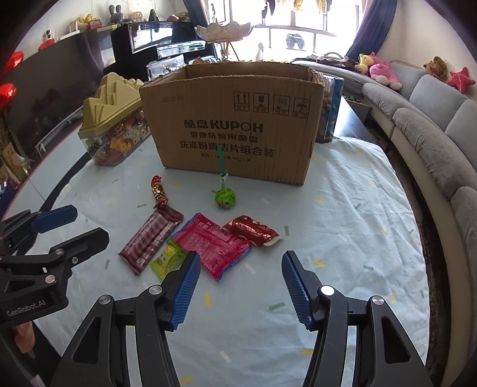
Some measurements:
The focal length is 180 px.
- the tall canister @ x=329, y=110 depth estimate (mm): 281
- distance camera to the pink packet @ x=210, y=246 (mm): 185
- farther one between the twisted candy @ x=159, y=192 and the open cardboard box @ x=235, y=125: twisted candy
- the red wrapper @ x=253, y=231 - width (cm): 2.4
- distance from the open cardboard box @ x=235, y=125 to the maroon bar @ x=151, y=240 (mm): 170
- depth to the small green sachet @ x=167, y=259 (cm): 17.6
